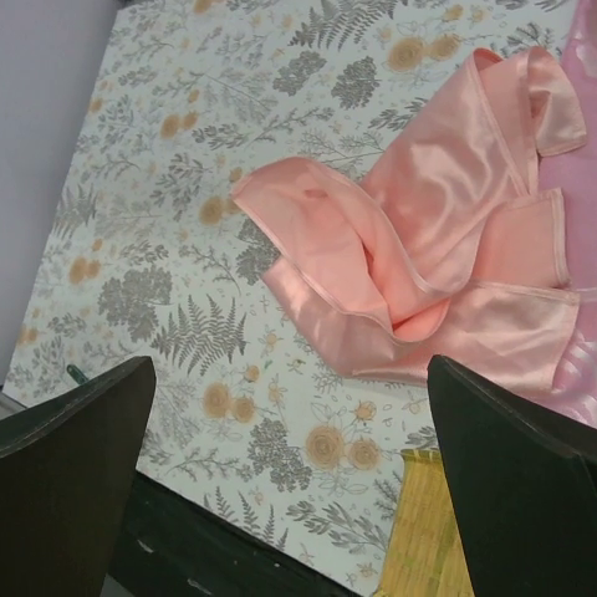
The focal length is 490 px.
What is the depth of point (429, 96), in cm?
48.5
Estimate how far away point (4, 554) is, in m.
0.073
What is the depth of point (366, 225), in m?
0.457
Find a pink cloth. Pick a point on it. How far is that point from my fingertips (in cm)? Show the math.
Where the fingertips would meet: pixel (289, 367), depth: about 14.9 cm
Pink cloth: pixel (430, 258), depth: about 44.6 cm
Ahead = object depth - fingertip depth = 44.6 - 14.9 = 29.7 cm
Right of the fingertips: about 12.6 cm
Down from the fingertips: about -6.1 cm
Total distance = sqrt(ahead^2 + right^2 + down^2) = sqrt(29.7^2 + 12.6^2 + (-6.1)^2) = 32.8 cm
